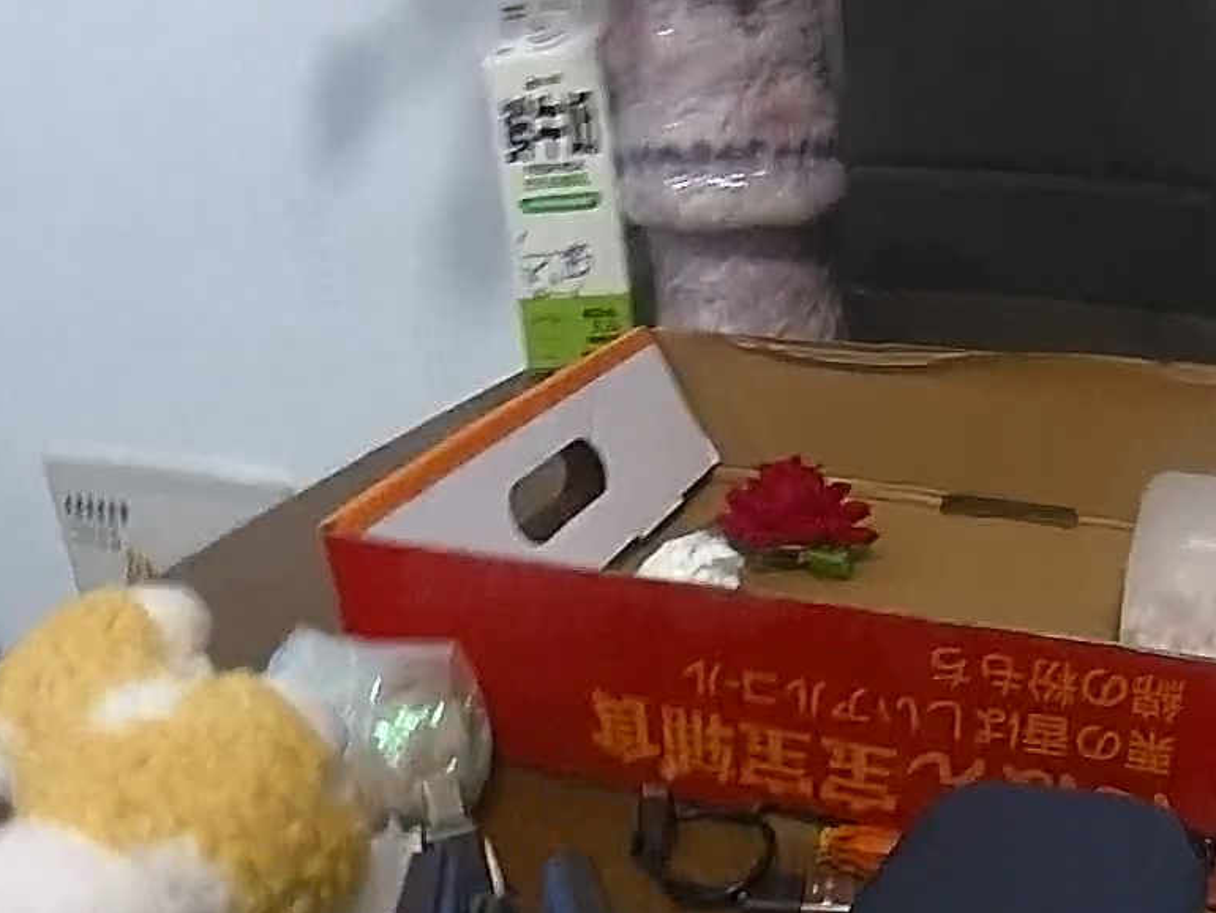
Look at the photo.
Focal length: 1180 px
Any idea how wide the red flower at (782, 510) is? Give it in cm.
3.7
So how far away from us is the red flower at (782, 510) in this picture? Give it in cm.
43.0
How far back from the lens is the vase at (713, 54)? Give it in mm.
566
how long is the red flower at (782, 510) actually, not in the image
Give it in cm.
5.2
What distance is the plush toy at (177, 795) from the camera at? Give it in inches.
7.8
